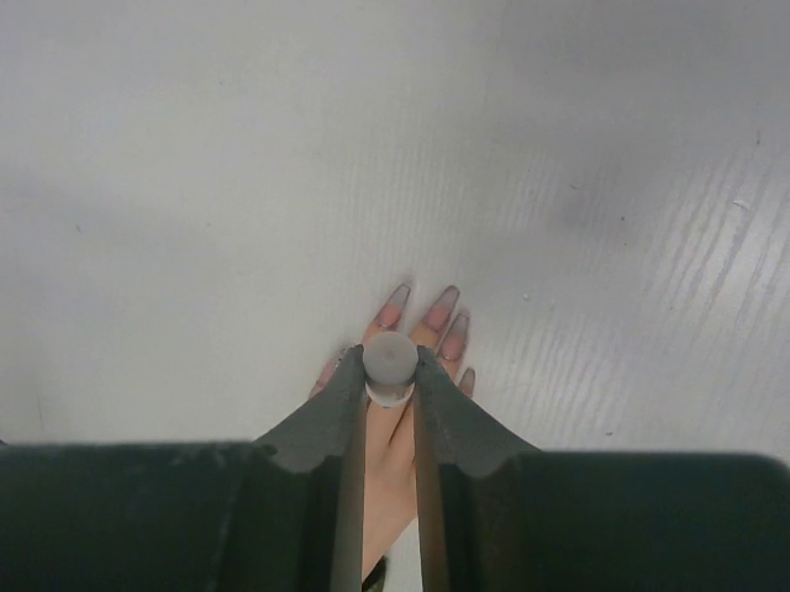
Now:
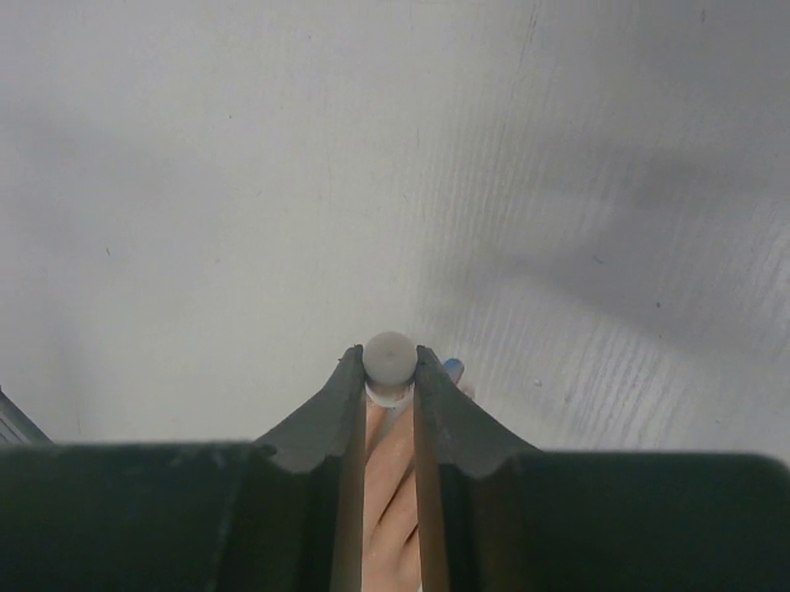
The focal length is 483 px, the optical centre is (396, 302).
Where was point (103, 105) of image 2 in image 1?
[69, 76]
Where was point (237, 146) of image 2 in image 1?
[228, 109]
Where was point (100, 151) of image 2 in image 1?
[66, 124]
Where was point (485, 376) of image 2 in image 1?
[479, 298]
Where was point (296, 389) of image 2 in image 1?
[295, 338]
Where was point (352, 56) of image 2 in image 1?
[346, 20]
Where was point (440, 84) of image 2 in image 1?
[430, 43]
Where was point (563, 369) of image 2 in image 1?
[546, 282]
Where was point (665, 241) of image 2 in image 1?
[625, 164]
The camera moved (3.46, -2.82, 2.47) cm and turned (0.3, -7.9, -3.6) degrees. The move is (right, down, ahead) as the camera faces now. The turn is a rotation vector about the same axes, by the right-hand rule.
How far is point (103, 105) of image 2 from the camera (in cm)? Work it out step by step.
Same point in image 1: (69, 76)
Lens distortion: small
With the camera's turn undone = (69, 76) rotated by (-0.3, 7.9, 3.6) degrees = (172, 79)
Shift in x = 172 - 103 = 69 px
Pixels from centre = 172 - 396 = -224 px
Depth = (focal length * move right - pixels from centre * move ahead) / shift = (483 * 3.46 - (-224) * 2.47) / 69 = (1671.18 - (-553.28)) / 69 = 2224.46 / 69 = 32.2 cm
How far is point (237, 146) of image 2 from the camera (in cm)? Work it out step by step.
Same point in image 1: (228, 109)
Lens distortion: small
With the camera's turn undone = (228, 109) rotated by (-0.3, 7.9, 3.6) degrees = (312, 111)
Shift in x = 312 - 237 = 75 px
Pixels from centre = 312 - 396 = -84 px
Depth = (focal length * move right - pixels from centre * move ahead) / shift = (483 * 3.46 - (-84) * 2.47) / 75 = (1671.18 - (-207.48)) / 75 = 1878.66 / 75 = 25.0 cm
